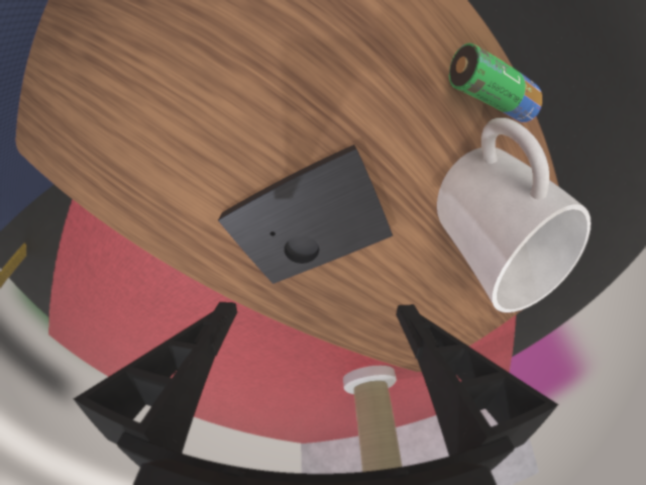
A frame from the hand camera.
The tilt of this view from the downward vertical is 38°.
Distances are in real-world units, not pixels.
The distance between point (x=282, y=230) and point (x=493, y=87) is 17.2 cm.
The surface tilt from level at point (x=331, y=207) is 0°.
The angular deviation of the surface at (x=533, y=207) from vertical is 0°.
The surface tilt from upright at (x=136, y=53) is 90°.
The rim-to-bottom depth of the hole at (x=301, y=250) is 0.8 cm.
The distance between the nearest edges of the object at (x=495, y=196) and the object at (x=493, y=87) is 1.3 cm.
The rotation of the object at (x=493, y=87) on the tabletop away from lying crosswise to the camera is 10°.
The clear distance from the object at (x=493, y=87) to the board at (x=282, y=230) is 7.6 cm.
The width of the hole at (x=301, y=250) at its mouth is 2.8 cm.
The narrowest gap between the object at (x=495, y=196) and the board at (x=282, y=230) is 4.3 cm.
